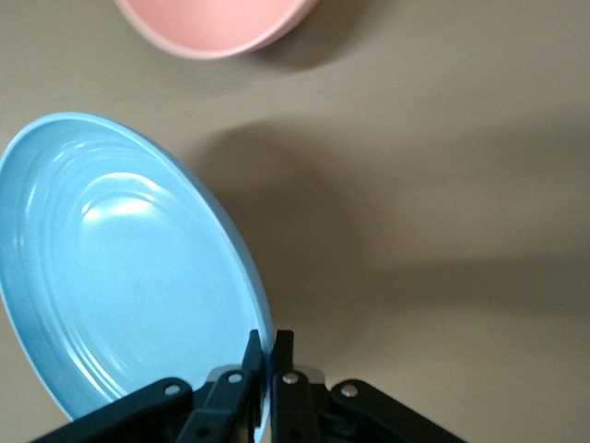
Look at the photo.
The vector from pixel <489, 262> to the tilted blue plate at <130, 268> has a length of 8.3 inches.
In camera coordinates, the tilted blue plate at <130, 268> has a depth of 7.5 inches.
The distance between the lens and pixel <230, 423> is 3.5 inches.
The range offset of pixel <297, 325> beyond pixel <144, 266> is 3.9 inches.
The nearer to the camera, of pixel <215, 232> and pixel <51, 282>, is pixel <215, 232>.
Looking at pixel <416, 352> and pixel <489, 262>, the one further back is pixel <416, 352>.
